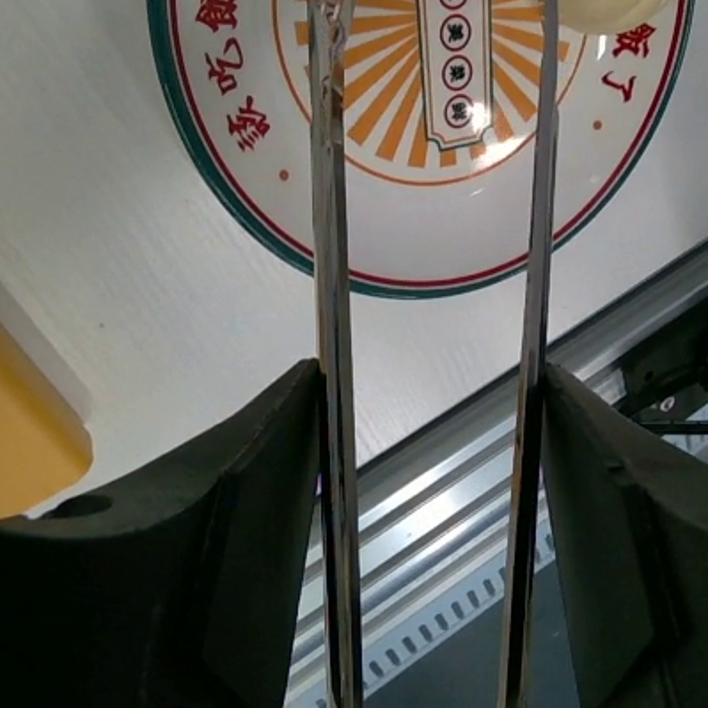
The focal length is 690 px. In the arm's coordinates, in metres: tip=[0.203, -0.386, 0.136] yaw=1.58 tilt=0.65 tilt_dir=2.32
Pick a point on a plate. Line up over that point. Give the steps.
Plate: at (442, 55)
Where the gripper would land: (284, 226)
Gap right in the image ≈ 0.065 m
Gap up in the image ≈ 0.049 m
Image right, in the arm's axes = (cos(yaw), sin(yaw)) = (cos(1.58), sin(1.58)) = (-0.009, 1.000)
Image up, in the arm's axes = (-sin(yaw), cos(yaw)) = (-1.000, -0.009)
Move = gap right × image right + gap up × image up = 0.065 × (-0.009, 1.000) + 0.049 × (-1.000, -0.009) = (-0.050, 0.065) m
Target = tip + move = (0.203, -0.386) + (-0.050, 0.065) = (0.153, -0.321) m
Length of the move = √((-0.050)² + 0.065²) = 0.082 m
Already lined up (within 0.02 m)? 0.082 ≥ 0.02, so no
